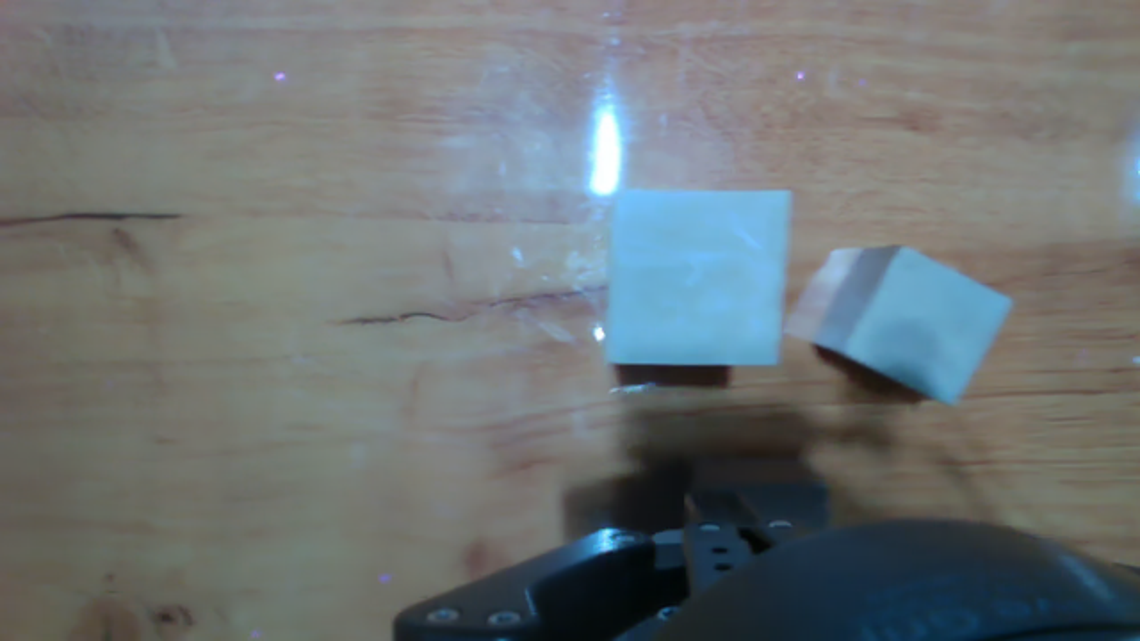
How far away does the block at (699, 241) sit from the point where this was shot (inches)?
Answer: The depth is 10.5in.
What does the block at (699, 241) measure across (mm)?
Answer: 58mm, roughly.
